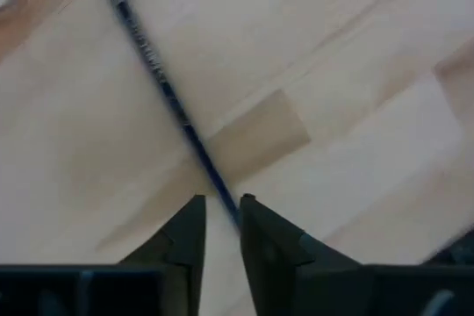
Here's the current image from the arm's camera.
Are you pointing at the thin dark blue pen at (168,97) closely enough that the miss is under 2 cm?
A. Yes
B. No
B.
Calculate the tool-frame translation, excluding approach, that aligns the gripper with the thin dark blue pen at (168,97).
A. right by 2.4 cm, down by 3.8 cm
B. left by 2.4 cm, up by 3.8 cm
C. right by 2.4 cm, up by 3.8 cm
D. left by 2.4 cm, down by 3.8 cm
B.
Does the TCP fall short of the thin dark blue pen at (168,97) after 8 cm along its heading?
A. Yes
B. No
B.
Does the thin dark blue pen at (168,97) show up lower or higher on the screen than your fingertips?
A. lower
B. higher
B.
